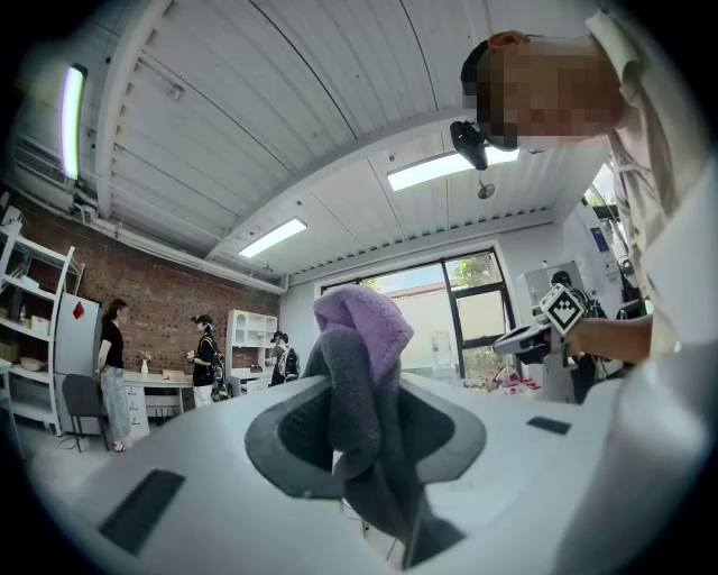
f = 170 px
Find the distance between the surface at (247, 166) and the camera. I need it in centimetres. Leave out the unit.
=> 133.2
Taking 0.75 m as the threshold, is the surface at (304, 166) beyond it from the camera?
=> yes
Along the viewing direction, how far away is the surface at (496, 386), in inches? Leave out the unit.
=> 71.6
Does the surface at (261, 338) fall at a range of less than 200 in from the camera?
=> yes
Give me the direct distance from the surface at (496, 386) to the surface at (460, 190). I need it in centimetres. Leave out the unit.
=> 274.5
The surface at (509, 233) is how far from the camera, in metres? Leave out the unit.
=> 2.198
